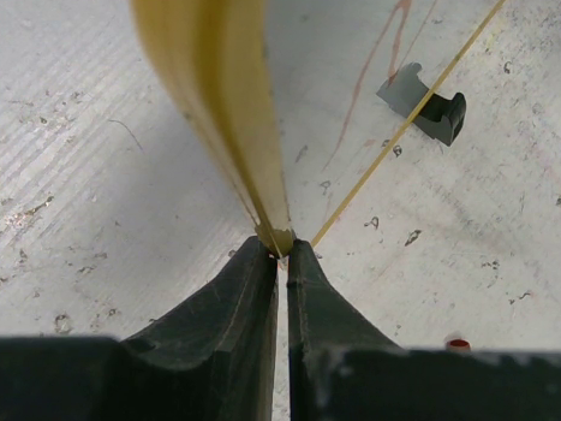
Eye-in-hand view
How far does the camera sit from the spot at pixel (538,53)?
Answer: Approx. 270 millimetres.
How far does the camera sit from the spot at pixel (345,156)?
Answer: Approx. 249 millimetres.
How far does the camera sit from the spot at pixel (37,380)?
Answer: Approx. 33 millimetres.
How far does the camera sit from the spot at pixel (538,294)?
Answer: Approx. 291 millimetres.
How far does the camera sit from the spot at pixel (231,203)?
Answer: Approx. 235 millimetres.
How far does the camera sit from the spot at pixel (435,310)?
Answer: Approx. 273 millimetres.
